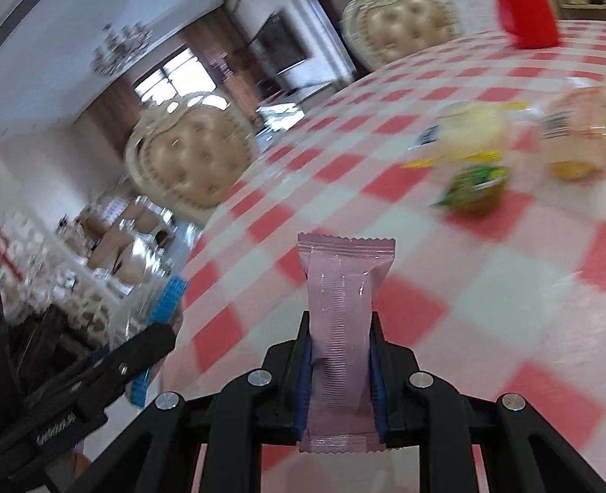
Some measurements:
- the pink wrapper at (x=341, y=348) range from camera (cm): 9.9
